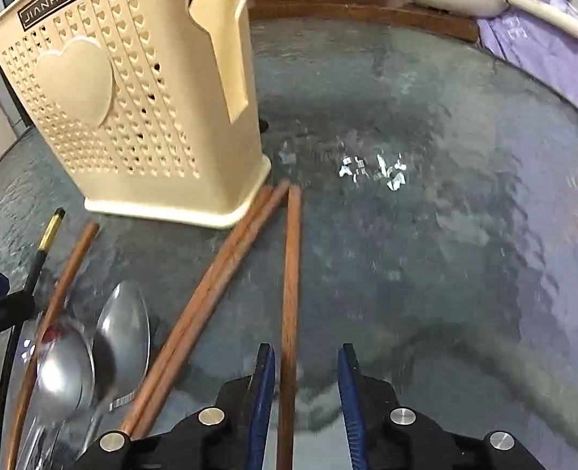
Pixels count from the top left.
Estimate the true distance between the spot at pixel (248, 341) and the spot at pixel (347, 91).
The spot at pixel (347, 91) lies at a distance from the spot at pixel (248, 341) of about 23.8 cm.
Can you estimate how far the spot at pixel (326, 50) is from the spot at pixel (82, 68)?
A straight line from the spot at pixel (82, 68) to the spot at pixel (326, 50) would be 32.0 cm long.
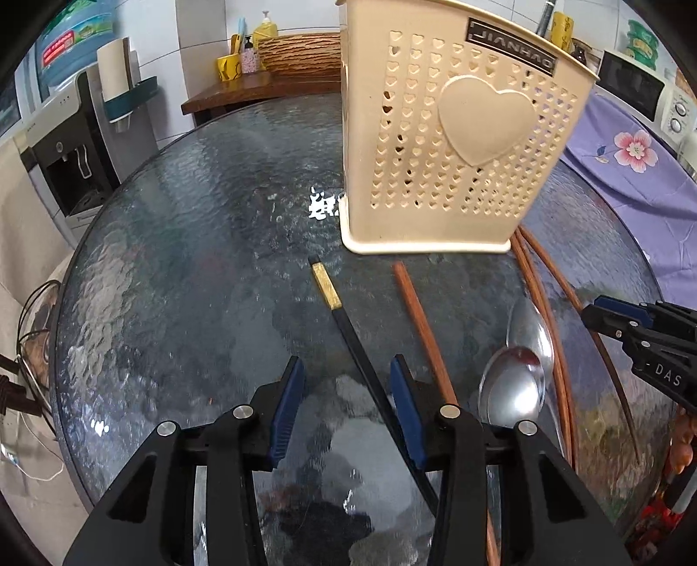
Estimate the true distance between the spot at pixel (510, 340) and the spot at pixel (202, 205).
The spot at pixel (202, 205) lies at a distance from the spot at pixel (510, 340) of about 26.1 cm.
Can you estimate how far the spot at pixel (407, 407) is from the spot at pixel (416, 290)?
A straight line from the spot at pixel (416, 290) to the spot at pixel (407, 407) would be 9.0 cm long.
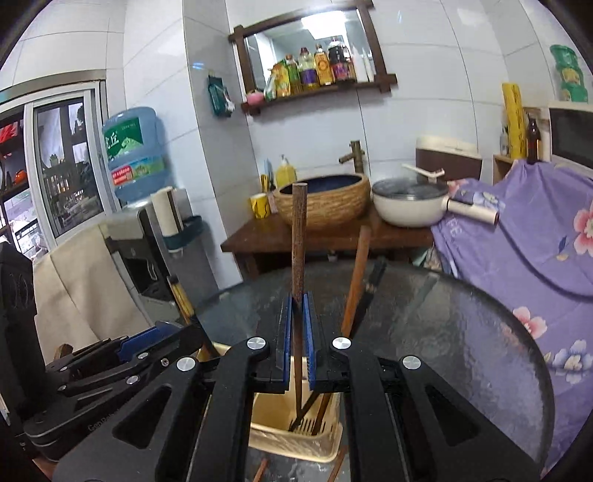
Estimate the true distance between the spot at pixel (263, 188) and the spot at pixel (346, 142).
The spot at pixel (346, 142) lies at a distance from the spot at pixel (263, 188) of about 48.8 cm.
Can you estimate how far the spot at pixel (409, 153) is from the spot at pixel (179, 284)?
A straight line from the spot at pixel (179, 284) to the spot at pixel (409, 153) would be 109.3 cm long.
